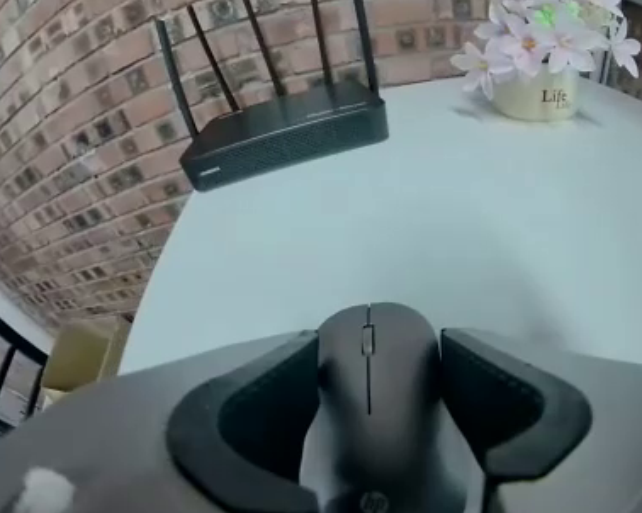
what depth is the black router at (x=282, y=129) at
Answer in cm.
25.3 cm
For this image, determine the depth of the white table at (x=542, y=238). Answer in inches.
5.3 in
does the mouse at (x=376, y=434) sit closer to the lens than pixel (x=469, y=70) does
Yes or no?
yes
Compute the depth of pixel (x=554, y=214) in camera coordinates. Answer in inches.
5.6 in
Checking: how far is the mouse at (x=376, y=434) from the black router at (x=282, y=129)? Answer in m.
0.266 m
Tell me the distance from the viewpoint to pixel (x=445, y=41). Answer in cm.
35.0 cm
